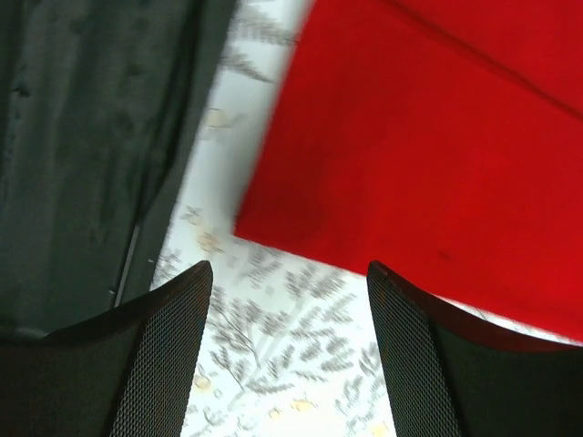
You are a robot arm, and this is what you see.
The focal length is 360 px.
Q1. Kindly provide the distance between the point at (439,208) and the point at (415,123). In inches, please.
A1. roughly 1.9 in

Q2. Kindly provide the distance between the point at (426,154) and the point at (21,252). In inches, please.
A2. roughly 8.4 in

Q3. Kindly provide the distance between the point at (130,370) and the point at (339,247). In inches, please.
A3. roughly 5.2 in

